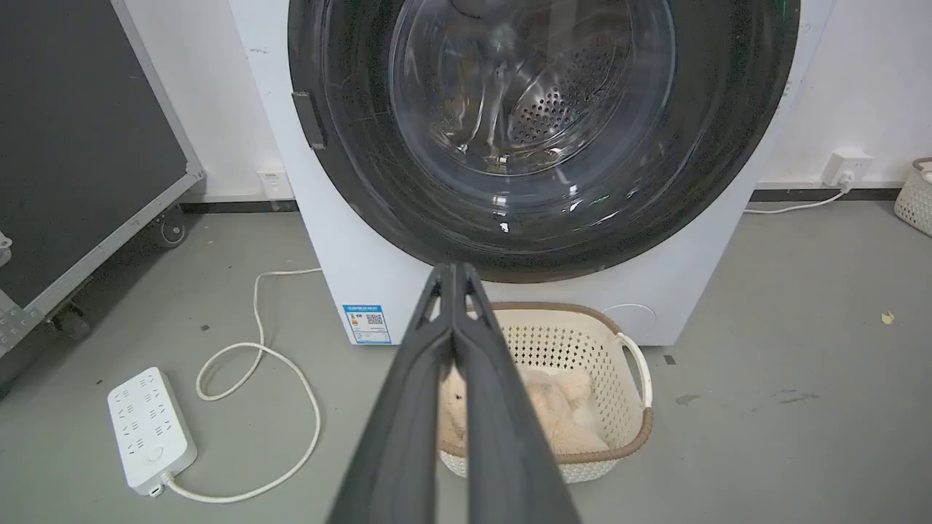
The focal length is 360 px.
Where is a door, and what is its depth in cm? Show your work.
Location: (728, 145)
Endpoints: (307, 141), (759, 141)
Size in the image = 759 - 307 = 452 px
True size: about 47.4 cm
Distance from the camera = focal length * true size / size in the image = 360 * 47.4 / 452 = 37.8 cm
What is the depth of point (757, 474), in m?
0.494
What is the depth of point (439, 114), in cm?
43.9
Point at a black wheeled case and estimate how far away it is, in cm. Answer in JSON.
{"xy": [72, 145], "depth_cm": 72.3}
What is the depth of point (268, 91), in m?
0.392
